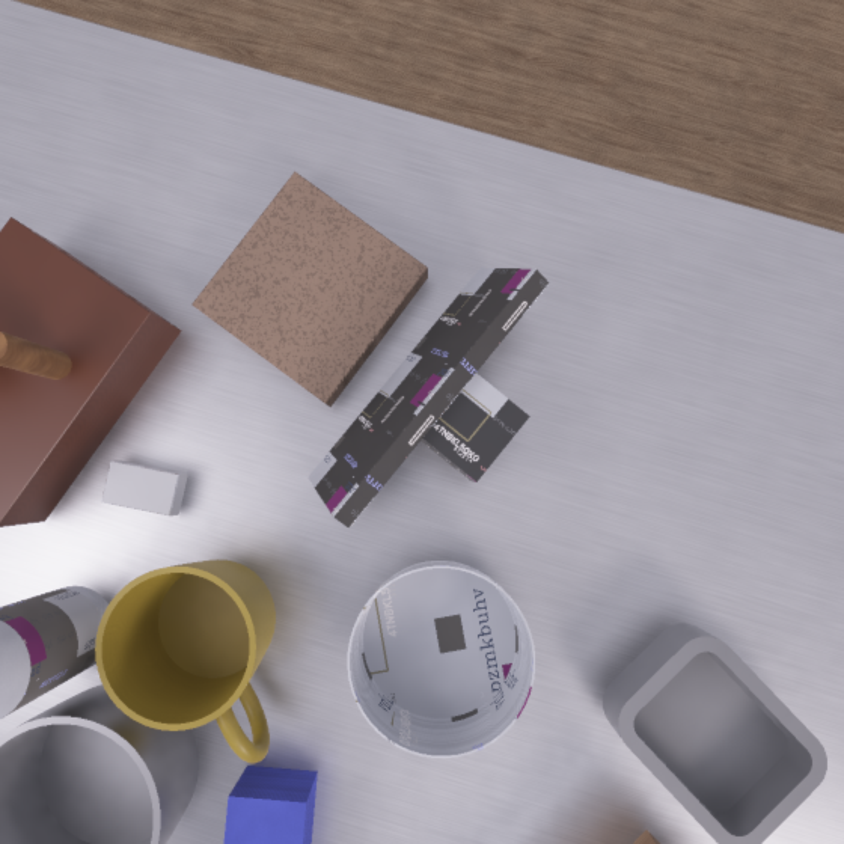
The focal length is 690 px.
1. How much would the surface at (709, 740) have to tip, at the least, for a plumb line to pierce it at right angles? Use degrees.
0
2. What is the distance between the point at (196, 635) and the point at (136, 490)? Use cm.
10.0
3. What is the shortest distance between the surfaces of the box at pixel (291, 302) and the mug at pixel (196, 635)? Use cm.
11.5
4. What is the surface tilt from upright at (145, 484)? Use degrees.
90
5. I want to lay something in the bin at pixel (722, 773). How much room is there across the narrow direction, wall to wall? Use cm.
6.7
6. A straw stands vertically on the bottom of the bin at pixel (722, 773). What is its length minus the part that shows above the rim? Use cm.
2.8
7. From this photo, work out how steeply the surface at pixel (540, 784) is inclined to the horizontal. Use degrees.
0
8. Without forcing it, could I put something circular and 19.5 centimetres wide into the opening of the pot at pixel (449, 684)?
nope
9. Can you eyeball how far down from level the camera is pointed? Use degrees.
86
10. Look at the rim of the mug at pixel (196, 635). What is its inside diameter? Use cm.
8.0
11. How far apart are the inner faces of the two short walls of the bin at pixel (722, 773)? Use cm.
9.3
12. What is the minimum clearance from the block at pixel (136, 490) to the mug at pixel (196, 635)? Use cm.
3.3
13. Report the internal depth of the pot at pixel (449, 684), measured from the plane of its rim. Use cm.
5.1
